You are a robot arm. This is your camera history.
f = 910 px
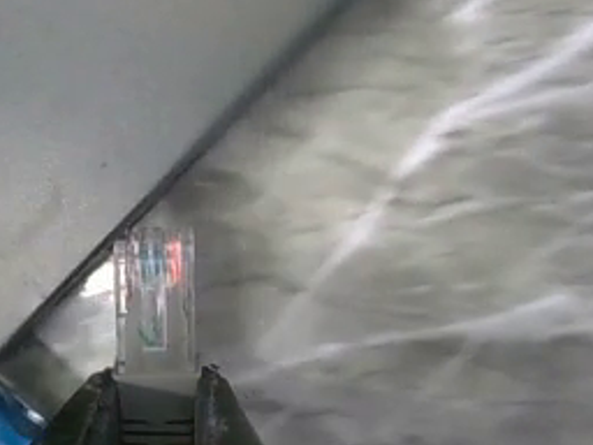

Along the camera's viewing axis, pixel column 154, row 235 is fourteen centimetres out.
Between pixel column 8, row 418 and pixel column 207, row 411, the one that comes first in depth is pixel column 207, row 411.
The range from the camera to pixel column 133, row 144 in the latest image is thirteen centimetres.
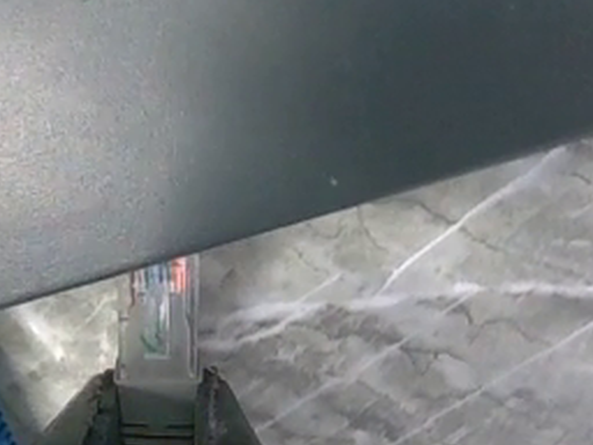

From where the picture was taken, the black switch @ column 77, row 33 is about ten centimetres away.
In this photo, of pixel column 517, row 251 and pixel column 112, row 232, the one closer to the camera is pixel column 112, row 232.
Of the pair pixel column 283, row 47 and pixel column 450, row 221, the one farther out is pixel column 450, row 221.
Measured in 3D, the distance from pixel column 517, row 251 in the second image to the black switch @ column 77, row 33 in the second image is seven centimetres.
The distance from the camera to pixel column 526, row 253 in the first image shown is fourteen centimetres.
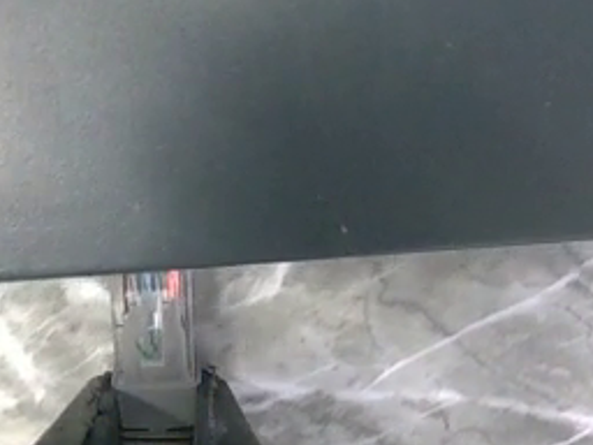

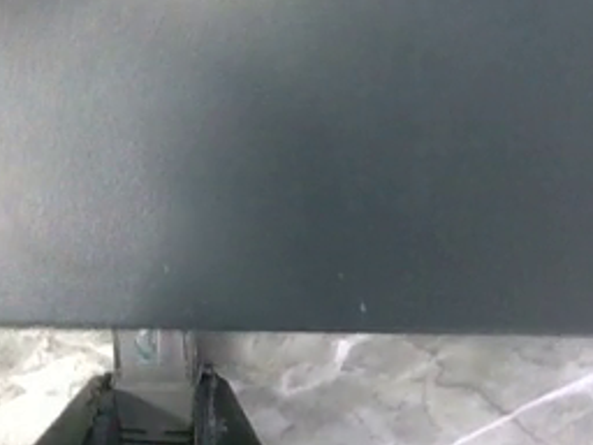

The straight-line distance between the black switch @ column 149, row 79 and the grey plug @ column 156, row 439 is six centimetres.
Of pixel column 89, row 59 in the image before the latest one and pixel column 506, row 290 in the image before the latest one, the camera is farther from pixel column 506, row 290 in the image before the latest one.
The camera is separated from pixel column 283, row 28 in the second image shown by ten centimetres.
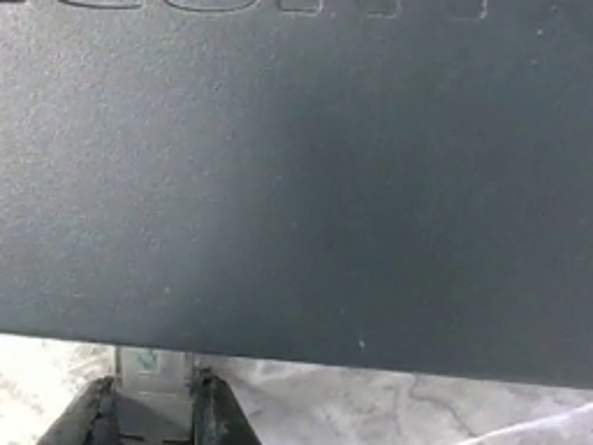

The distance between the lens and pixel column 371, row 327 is twelve centimetres.
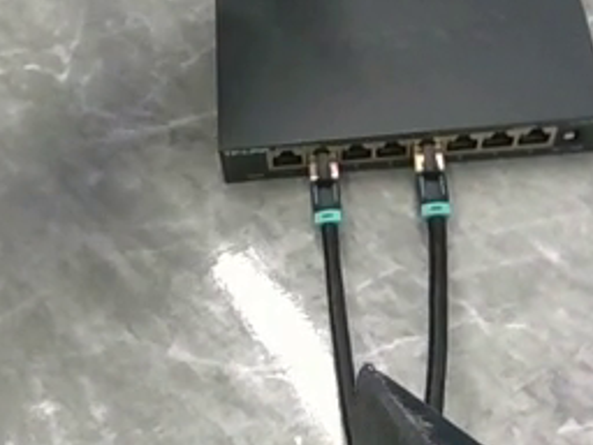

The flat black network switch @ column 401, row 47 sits forty centimetres from the camera.
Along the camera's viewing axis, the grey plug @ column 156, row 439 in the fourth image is fourteen centimetres out.
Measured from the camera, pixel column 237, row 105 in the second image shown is eleven centimetres away.
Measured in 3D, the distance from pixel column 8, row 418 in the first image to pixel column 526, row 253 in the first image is nine centimetres.
